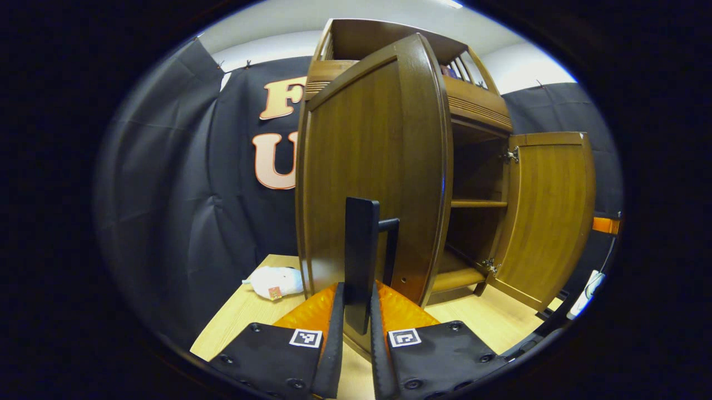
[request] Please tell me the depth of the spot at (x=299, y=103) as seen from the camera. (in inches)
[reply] About 30.2 in from the camera.
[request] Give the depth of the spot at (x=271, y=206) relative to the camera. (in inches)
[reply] 33.0 in, roughly.
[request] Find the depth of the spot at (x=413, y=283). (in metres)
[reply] About 0.131 m.
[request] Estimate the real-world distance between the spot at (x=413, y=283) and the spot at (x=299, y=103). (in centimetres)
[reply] Close to 98.0 cm.
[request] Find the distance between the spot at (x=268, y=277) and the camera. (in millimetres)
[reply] It's roughly 488 mm from the lens.
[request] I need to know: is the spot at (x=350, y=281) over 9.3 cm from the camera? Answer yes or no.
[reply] Yes
